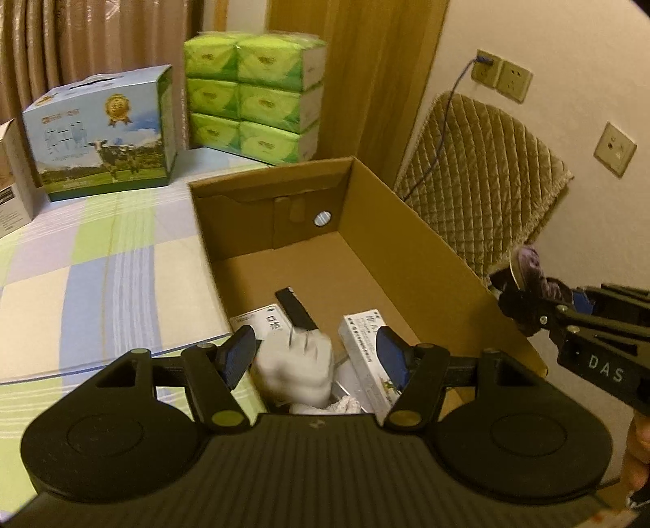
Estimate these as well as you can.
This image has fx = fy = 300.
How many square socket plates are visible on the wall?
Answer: Three socket plates
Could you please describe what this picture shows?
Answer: A black gripper is positioned in front of an open cardboard box holding assorted small items, beside a surface with a checked cover on which a carton with a cow picture and a stack of green packs are placed.
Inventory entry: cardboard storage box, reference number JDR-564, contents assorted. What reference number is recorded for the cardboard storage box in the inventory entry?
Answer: The recorded reference number is JDR-564.
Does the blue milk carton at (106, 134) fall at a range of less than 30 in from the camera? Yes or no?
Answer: yes
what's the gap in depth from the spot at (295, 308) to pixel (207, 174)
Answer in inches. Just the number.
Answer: 7.0
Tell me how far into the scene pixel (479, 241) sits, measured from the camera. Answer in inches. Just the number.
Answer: 26.2
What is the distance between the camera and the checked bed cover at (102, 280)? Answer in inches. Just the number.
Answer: 13.1
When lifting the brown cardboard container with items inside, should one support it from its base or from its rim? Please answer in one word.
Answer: Base
